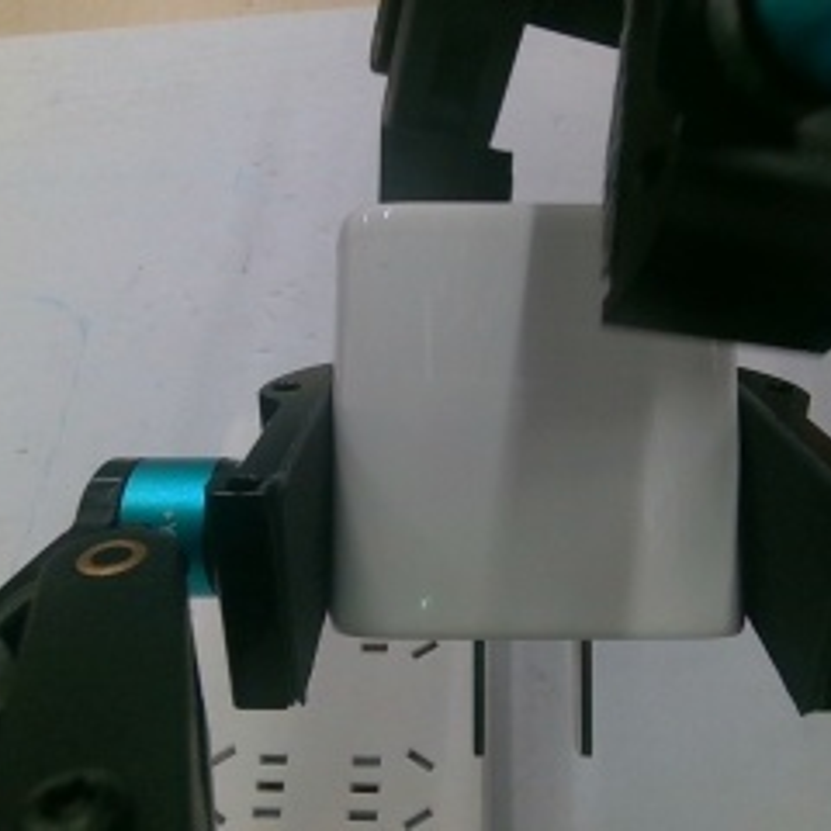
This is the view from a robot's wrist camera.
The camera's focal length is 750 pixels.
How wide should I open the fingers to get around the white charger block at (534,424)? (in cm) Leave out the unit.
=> 4.9
